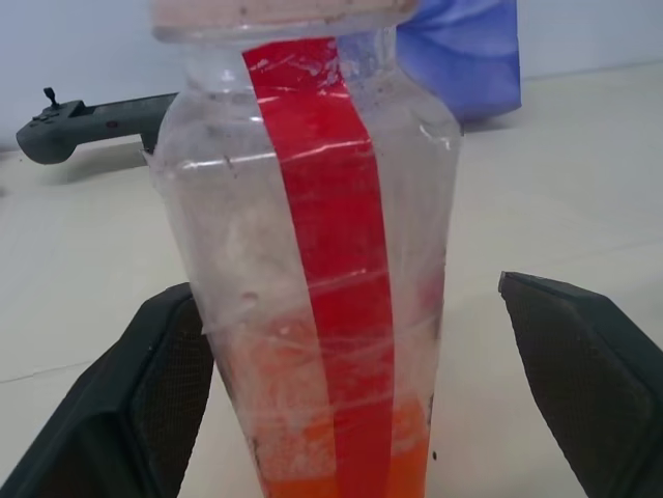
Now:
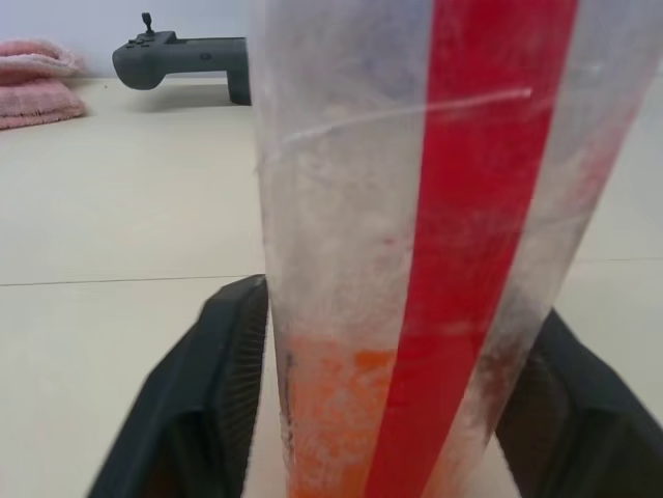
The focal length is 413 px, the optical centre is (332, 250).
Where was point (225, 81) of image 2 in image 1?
[139, 139]
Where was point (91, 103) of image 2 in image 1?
[5, 181]
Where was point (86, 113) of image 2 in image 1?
[1, 194]
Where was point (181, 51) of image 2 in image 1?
[87, 123]
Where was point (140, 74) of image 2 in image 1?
[48, 150]
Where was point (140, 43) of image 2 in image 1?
[44, 119]
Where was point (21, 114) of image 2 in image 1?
out of view
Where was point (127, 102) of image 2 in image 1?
[42, 174]
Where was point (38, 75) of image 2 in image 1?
out of view
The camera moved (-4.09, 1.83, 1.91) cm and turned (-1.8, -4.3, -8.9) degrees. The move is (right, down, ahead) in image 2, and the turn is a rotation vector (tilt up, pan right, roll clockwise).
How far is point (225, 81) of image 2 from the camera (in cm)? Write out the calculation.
In image 1: (139, 139)
Lens distortion: small
Corrected for the turn = (139, 139) rotated by (1.8, 4.3, 8.9) degrees = (194, 103)
Shift in x = 194 - 225 = -31 px
Pixels from centre = 194 - 332 = -138 px
Depth = (focal length · move right - pixels from centre · move ahead) / shift = (413 · (-4.09) - (-138) · 1.91) / (-31) = (-1689.17 - (-263.58)) / (-31) = -1425.59 / (-31) = 46.0 cm
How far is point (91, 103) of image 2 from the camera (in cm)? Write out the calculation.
In image 1: (5, 181)
Lens distortion: too large to triangulate
Depth ≈ 42.0 cm
